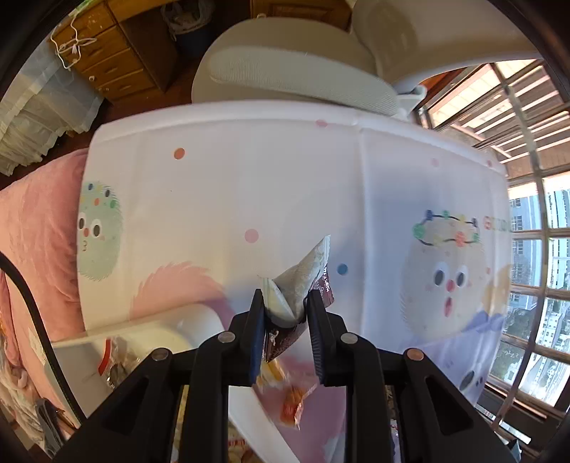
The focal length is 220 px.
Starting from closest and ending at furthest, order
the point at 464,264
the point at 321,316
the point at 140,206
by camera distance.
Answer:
the point at 321,316, the point at 140,206, the point at 464,264

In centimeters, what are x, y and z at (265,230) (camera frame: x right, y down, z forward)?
(-1.7, -1.0, 20.1)

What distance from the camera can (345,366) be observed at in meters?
0.069

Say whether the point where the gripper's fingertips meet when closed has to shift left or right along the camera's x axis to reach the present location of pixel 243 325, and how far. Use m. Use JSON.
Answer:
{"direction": "left", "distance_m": 0.018}

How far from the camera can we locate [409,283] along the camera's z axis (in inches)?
8.26

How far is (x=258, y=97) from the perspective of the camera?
0.209 metres

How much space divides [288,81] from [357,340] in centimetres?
24.0

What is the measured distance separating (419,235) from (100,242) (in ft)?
1.184

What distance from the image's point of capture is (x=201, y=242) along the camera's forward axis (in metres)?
0.197

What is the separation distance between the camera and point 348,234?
206 millimetres

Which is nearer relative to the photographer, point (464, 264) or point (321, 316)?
point (321, 316)

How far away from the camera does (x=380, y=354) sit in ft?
0.237

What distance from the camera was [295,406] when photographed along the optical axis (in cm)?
18.1

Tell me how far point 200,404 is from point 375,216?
211mm

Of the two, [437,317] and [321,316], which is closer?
[321,316]

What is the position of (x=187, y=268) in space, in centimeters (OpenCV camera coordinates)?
(-9.2, 2.5, 19.5)

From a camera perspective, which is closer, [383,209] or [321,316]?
[321,316]

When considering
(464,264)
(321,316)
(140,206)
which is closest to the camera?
(321,316)

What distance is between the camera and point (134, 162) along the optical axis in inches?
7.59

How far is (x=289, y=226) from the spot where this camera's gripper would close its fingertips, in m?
0.087

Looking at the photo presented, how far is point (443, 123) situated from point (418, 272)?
1.957ft

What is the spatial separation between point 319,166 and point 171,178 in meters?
0.149

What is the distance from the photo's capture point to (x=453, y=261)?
215mm

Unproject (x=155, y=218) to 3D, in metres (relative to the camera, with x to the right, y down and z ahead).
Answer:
(-0.130, -0.023, 0.194)

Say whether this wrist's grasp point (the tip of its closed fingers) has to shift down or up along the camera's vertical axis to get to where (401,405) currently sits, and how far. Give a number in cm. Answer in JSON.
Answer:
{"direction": "down", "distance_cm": 2.0}

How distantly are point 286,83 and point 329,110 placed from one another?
5.5 centimetres

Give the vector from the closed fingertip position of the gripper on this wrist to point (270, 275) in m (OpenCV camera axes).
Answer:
(-0.012, -0.004, 0.070)
